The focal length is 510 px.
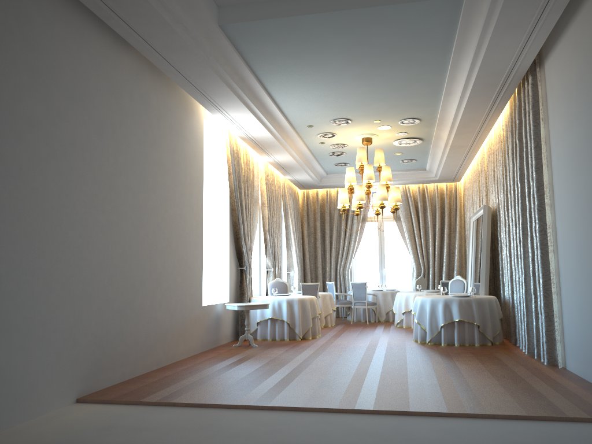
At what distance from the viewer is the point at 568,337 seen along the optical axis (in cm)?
651

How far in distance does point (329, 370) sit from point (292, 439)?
2765 mm

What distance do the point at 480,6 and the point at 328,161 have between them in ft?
26.5

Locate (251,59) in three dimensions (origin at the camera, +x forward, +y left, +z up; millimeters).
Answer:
(7295, 638, 2316)

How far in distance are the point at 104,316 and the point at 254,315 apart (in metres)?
4.78

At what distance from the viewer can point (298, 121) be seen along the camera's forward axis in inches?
401

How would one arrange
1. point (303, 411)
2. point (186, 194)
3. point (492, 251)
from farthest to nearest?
point (492, 251), point (186, 194), point (303, 411)

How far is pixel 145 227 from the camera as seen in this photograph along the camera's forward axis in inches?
271

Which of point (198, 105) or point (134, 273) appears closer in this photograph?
point (134, 273)

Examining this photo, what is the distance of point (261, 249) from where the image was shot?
511 inches

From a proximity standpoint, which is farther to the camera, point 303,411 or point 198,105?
point 198,105

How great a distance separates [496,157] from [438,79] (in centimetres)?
282

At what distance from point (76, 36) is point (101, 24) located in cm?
59

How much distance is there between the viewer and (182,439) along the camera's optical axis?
404 cm

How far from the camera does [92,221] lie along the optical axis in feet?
18.6

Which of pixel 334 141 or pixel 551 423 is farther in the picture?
pixel 334 141

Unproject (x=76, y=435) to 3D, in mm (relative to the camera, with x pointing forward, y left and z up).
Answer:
(4180, 1789, -1737)

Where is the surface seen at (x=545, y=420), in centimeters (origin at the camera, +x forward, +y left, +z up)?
(440, -214, -170)

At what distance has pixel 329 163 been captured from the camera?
549 inches

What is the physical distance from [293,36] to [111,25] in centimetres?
224

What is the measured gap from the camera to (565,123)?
6.32 meters

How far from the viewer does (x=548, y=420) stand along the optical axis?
14.4ft

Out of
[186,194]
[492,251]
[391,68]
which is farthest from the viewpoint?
[492,251]
